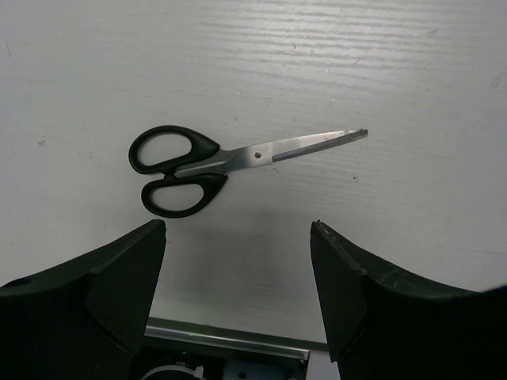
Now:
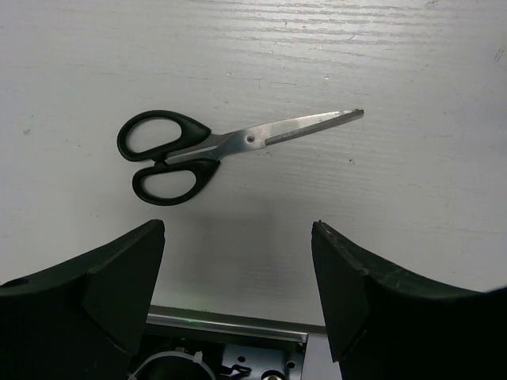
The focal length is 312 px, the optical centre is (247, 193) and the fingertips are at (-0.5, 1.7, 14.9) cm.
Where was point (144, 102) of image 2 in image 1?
[157, 117]
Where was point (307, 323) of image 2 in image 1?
[309, 340]
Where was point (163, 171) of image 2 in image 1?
[172, 184]
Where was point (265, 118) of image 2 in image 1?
[273, 135]
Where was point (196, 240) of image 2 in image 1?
[201, 252]
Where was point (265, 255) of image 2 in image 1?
[268, 269]
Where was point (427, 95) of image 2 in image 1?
[428, 117]
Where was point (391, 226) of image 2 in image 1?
[394, 243]
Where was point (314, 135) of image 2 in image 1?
[319, 153]
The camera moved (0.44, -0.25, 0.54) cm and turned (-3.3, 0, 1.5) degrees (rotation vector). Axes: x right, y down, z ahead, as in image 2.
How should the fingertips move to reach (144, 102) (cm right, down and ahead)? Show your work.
Match in image 1: (157, 117)
Lens distortion: small
Without the rotation = (157, 117) rotated by (3.3, 0, -1.5) degrees = (153, 100)
Shift in x = 153 - 144 = 9 px, too small to triangulate
Estimated depth: about 20.2 cm
Right of the camera = (x - centre x) * depth / focal length = (144 - 247) * 20.2 / 312 = -6.7 cm
Down from the camera = (y - centre y) * depth / focal length = (102 - 193) * 20.2 / 312 = -5.9 cm
Offset = (right, down, depth) - fingertips = (-6.7, -5.9, 20.2) - (-0.5, 1.7, 14.9) = (-6.2, -7.6, 5.3) cm
Between the fingers? no
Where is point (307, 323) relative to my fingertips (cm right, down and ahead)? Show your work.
Match in image 1: (309, 340)
Lens distortion: small
Without the rotation = (309, 340) rotated by (3.3, 0, -1.5) degrees = (311, 317)
Shift in y = 317 - 323 = -6 px, too small to triangulate
Estimated depth: about 24.5 cm
Right of the camera = (x - centre x) * depth / focal length = (307 - 247) * 24.5 / 312 = 4.7 cm
Down from the camera = (y - centre y) * depth / focal length = (323 - 193) * 24.5 / 312 = 10.2 cm
Offset = (right, down, depth) - fingertips = (4.7, 10.2, 24.5) - (-0.5, 1.7, 14.9) = (5.2, 8.5, 9.6) cm
Between the fingers? no
